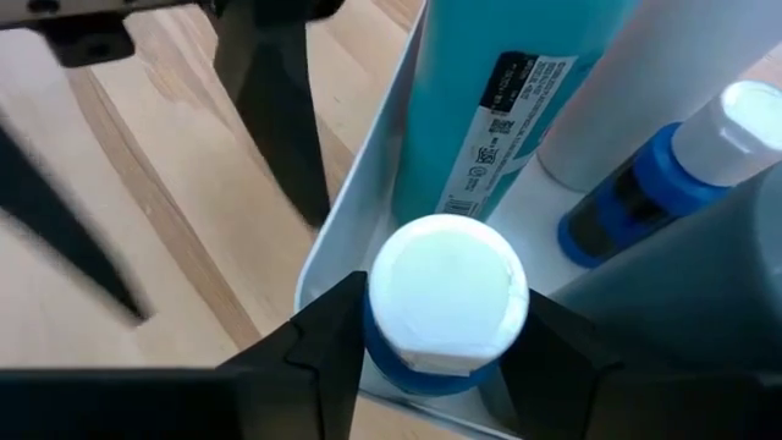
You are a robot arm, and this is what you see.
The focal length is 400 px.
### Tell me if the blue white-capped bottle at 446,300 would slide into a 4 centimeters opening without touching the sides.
yes

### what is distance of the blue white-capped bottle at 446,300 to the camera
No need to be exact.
7 centimeters or so.

